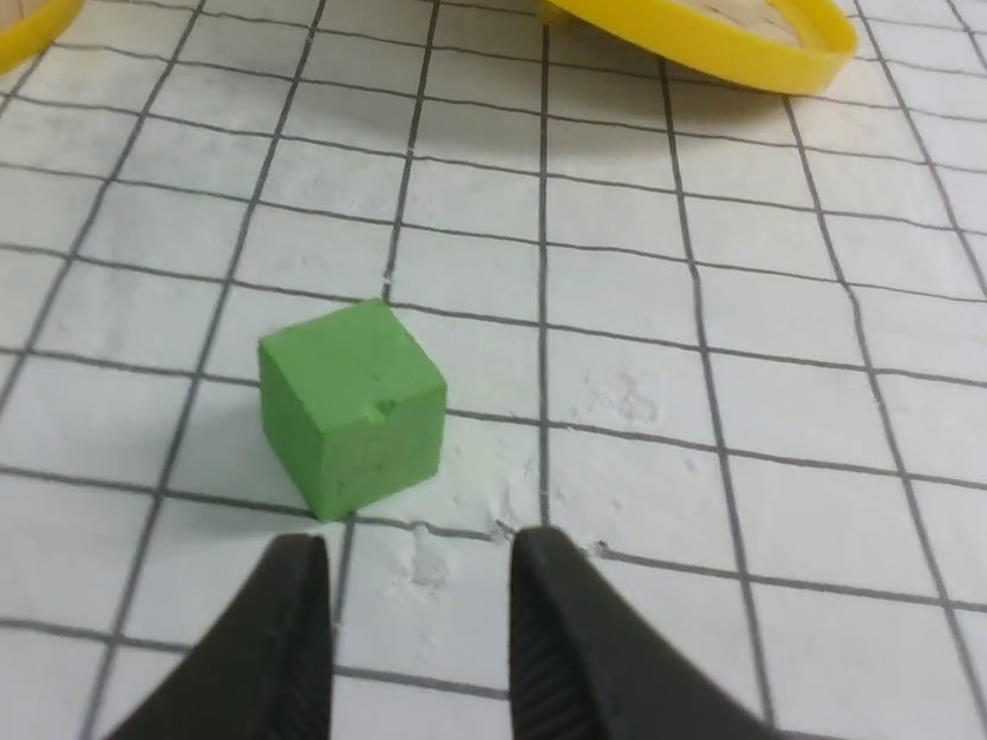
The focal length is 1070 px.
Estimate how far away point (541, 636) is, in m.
0.10
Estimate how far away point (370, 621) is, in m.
0.24
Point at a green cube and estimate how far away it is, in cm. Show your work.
Pixel: (354, 384)
Opposite edges: (316, 318), (392, 492)
Apparent size = sqrt((392 - 316)^2 + (492 - 318)^2) = 190 px
Physical size ≈ 4.7 cm
Distance from the camera = focal length * physical size / apparent size = 1070 * 4.7 / 190 = 26.5 cm
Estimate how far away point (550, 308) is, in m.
0.32
